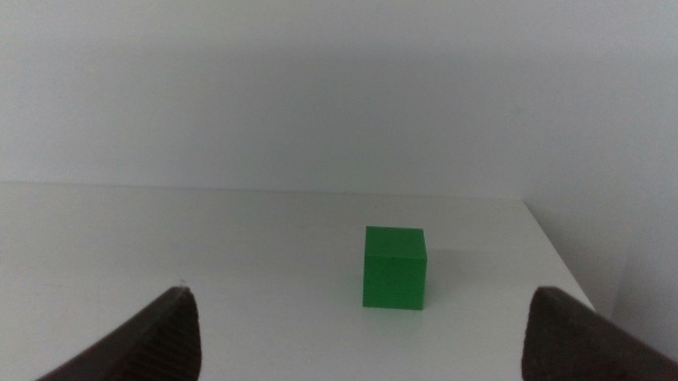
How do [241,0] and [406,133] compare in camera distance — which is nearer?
[241,0]

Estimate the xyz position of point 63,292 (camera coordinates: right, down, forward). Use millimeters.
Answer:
(-225, 84, 440)

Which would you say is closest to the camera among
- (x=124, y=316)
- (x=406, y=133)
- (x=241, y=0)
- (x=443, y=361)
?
(x=443, y=361)

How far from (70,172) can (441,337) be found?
49.3 cm

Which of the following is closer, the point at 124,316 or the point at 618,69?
the point at 124,316

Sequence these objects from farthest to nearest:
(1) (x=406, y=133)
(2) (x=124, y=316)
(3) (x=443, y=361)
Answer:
(1) (x=406, y=133) → (2) (x=124, y=316) → (3) (x=443, y=361)

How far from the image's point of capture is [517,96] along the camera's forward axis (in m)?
0.610

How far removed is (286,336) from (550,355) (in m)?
0.319

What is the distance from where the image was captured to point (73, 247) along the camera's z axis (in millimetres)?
503

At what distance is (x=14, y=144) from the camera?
64.3 centimetres

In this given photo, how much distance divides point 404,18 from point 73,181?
44.3 cm

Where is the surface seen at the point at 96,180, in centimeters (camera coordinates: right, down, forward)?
(-29.9, -1.2, 66.0)

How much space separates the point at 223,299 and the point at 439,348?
0.586 ft

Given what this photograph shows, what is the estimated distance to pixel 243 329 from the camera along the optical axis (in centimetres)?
41.2

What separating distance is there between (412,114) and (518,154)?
0.450 feet

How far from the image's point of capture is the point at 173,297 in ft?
0.353

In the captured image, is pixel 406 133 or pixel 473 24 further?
pixel 406 133

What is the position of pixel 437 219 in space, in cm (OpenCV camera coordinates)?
(10.8, 3.2, 59.0)

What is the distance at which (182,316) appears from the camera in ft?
0.341

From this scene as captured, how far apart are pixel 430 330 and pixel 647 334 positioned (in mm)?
371

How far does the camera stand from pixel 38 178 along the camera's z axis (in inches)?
26.01

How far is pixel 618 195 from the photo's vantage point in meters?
0.656

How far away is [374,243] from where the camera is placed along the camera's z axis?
452 mm
